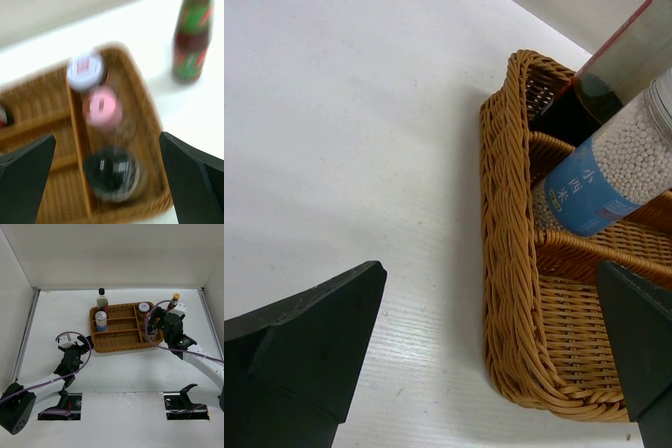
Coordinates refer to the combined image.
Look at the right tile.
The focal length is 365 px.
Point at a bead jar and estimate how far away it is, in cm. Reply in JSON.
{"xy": [628, 159], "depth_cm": 21.4}
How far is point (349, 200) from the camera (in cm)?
24.0
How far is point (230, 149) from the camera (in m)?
0.215
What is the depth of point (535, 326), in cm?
19.8
